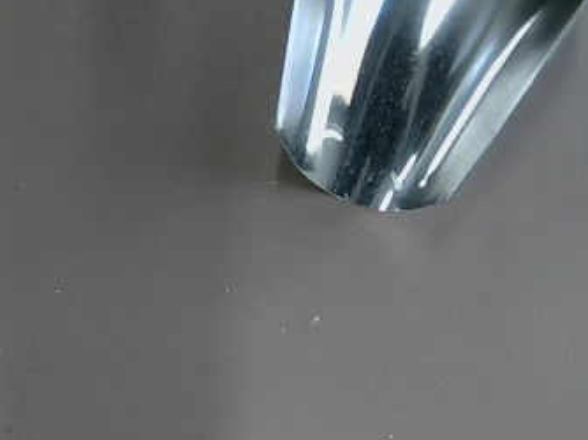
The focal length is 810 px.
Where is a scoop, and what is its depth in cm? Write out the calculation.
Pixel: (435, 4)
Edges: (293, 21), (545, 61)
Span in the image = √((545 - 293)² + (61 - 21)²) = 255 px
Physical span ≈ 8.6 cm
Distance from the camera = focal length · physical span / span in the image = 810 · 8.6 / 255 = 27.3 cm
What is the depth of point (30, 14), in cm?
31.1
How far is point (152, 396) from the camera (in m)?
0.318
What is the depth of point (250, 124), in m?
0.308
